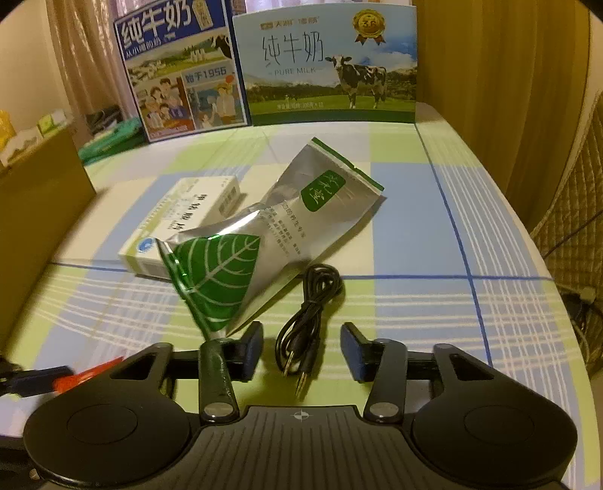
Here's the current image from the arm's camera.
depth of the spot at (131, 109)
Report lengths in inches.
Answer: about 47.6 in
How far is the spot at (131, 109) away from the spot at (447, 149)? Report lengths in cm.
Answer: about 161.7 cm
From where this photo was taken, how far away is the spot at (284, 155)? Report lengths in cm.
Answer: about 34.4 cm
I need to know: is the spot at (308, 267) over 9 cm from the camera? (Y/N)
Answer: Y
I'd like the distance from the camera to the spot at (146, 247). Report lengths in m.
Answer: about 0.210 m
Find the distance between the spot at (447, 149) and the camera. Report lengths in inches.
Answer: about 12.8 in
